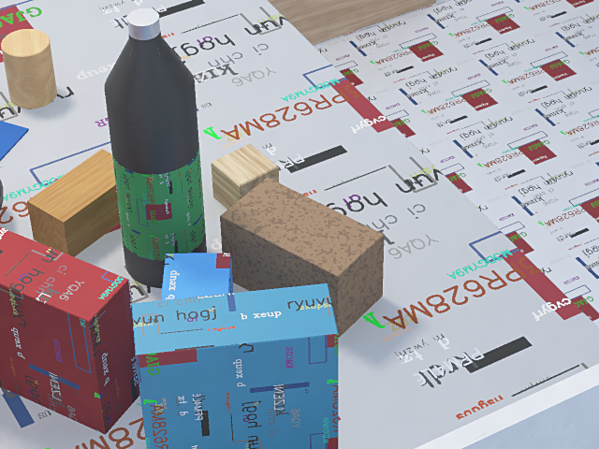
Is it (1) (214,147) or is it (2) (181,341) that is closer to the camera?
(2) (181,341)

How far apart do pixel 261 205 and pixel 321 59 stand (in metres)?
0.394

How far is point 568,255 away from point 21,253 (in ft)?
4.456

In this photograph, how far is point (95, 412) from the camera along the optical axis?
1482 mm

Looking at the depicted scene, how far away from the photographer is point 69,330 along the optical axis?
142.0cm

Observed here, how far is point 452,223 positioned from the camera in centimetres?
171.9

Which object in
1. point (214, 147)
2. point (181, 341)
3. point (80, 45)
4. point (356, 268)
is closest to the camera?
point (181, 341)

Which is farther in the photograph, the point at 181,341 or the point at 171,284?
the point at 171,284

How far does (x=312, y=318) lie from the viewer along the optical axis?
1.311 metres

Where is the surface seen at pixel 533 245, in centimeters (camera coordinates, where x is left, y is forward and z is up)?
(-39.3, 264.2, -3.5)

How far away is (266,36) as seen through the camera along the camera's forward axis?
1.993 metres

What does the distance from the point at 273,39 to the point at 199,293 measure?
1.802 ft

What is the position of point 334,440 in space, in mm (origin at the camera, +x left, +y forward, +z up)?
(-31, 1384, -190)

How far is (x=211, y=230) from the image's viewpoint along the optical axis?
5.628 feet

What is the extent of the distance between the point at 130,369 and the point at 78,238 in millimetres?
231

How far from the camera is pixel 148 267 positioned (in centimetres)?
163.2

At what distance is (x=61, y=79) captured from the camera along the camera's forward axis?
1.928 m
